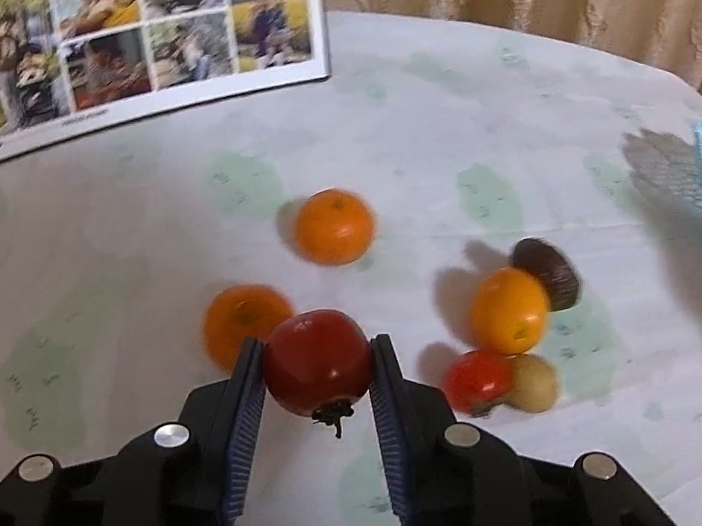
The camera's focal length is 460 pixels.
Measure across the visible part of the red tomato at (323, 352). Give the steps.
Actual span ≈ 2.9 cm
Endpoints: (292, 411), (344, 314)
Span in pixels = sqrt((344 - 292)^2 + (411 - 314)^2) = 110 px
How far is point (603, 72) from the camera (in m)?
0.471
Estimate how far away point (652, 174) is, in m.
0.324
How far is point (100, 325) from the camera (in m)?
0.200
